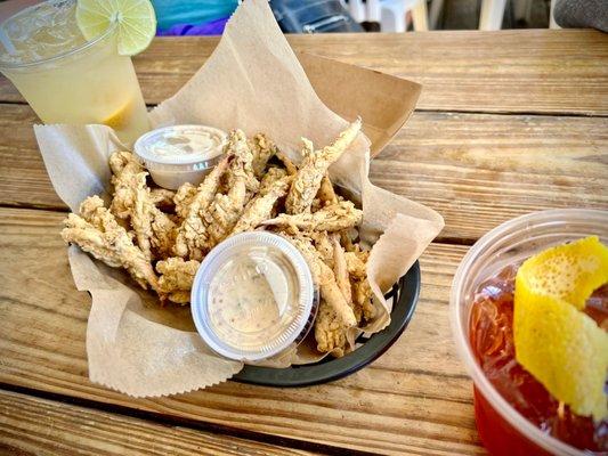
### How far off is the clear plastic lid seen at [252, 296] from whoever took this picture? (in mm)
431mm.

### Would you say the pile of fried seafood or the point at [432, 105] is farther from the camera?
The point at [432, 105].

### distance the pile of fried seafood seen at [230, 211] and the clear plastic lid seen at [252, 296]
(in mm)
65mm.

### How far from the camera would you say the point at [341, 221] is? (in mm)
461mm.

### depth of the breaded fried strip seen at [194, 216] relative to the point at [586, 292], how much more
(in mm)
128mm.

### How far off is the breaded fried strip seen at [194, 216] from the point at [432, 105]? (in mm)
210mm.

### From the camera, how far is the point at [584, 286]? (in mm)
343mm.

